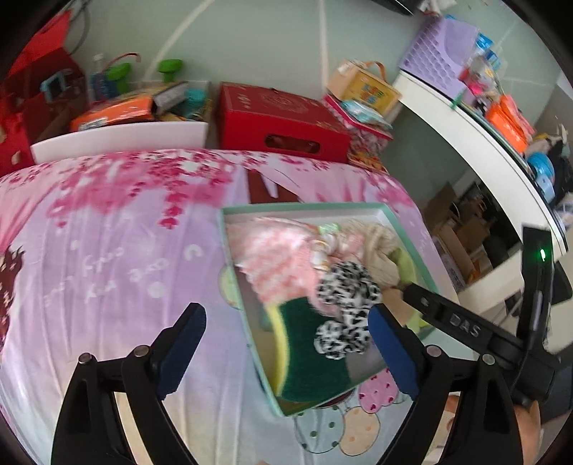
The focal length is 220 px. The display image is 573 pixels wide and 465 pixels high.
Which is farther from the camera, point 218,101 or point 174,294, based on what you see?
point 218,101

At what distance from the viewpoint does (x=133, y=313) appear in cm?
17.5

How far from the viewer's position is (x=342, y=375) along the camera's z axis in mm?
179

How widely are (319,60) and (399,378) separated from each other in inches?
30.87

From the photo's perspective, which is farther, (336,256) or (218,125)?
(218,125)

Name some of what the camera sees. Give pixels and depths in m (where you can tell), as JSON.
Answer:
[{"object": "cluttered white desk", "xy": [466, 118]}, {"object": "green sponge", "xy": [308, 354], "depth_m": 0.171}, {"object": "pink blossom cloth", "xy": [107, 233], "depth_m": 0.206}, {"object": "pink knitted cloth", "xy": [272, 258], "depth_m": 0.227}, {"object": "leopard-print scrunchie", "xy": [344, 308], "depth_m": 0.145}, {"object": "red box", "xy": [283, 125], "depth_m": 0.441}]

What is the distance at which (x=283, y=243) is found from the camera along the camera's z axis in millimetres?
239

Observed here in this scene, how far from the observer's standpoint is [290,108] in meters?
0.489

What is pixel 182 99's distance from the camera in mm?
395

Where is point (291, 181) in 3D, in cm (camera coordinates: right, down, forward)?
(1.0, -11.1, 36.6)

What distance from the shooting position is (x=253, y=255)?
229 mm

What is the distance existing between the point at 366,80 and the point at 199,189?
602 millimetres

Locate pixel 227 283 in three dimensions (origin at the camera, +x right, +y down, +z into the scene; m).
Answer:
(-0.064, 0.041, 0.234)

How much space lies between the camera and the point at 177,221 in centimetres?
25.1

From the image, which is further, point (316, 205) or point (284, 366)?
point (316, 205)

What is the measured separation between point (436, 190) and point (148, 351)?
184.0cm

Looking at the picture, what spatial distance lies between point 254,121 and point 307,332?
420 millimetres

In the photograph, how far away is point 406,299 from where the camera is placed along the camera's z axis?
172 mm
